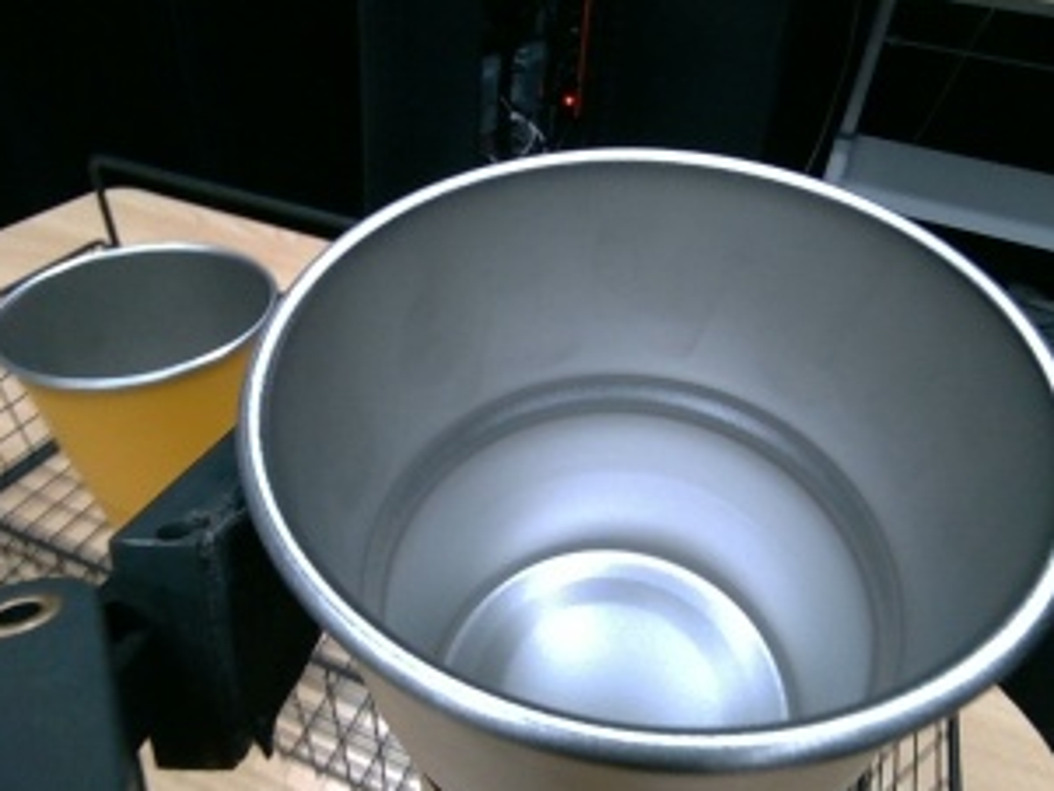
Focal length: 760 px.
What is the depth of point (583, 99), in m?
1.822
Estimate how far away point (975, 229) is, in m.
1.556
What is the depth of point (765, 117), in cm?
143.9
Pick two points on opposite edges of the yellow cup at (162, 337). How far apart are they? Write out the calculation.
Real size: about 8.4 cm
Opposite edges: (47, 421), (260, 267)
Size in the image = sqrt((260 - 47)^2 + (421 - 267)^2) = 263 px
